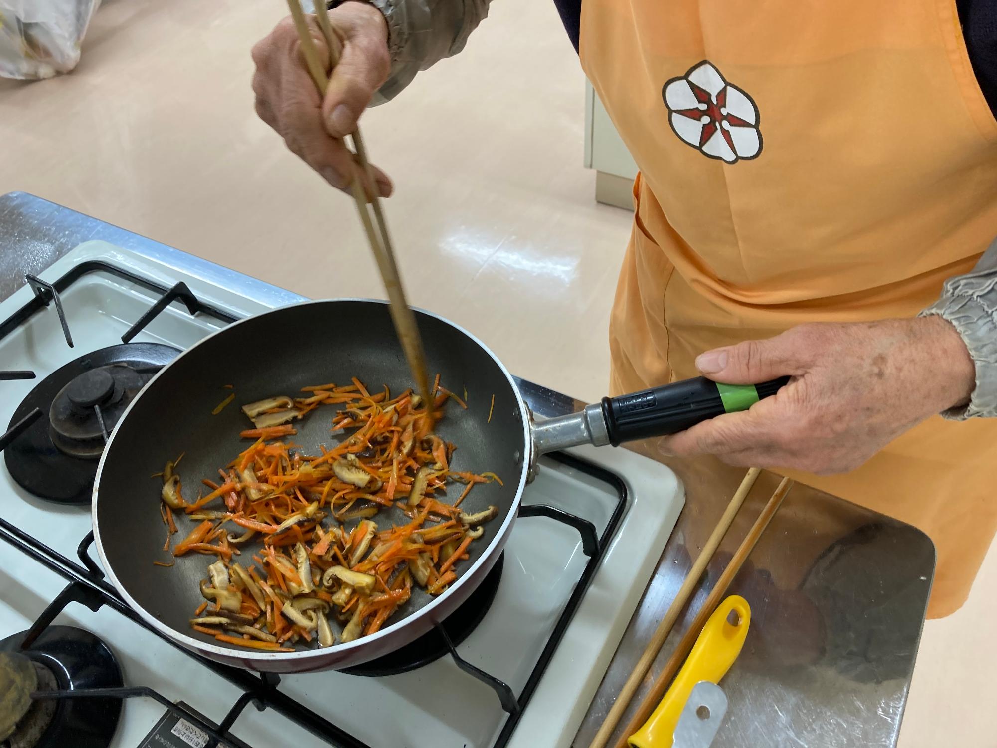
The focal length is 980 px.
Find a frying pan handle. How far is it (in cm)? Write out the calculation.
Position in the image: (649, 413)
Opposite edges: (533, 439), (786, 383)
Size in the image = √((786 − 533)² + (439 − 383)²) = 259 px
Physical size ≈ 13.8 cm
Distance from the camera = focal length × physical size ÷ size in the image = 980 × 13.8 ÷ 259 = 52.2 cm
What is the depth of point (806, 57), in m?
0.50
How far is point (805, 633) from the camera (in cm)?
54.3
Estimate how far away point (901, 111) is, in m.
0.49
